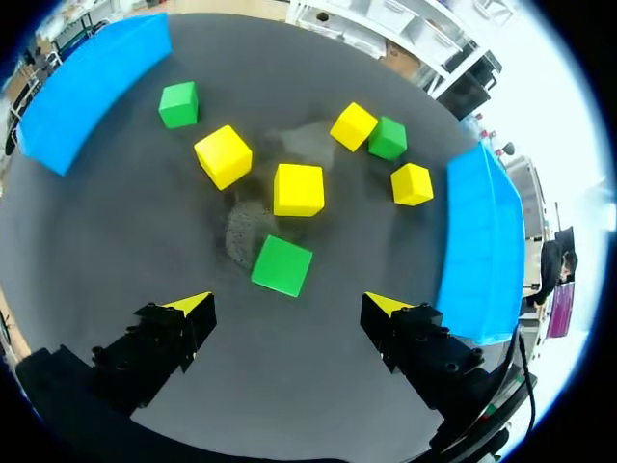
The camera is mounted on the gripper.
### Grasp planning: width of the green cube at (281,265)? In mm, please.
30 mm

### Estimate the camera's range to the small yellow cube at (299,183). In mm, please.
127 mm

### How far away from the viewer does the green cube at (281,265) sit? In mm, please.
118 mm

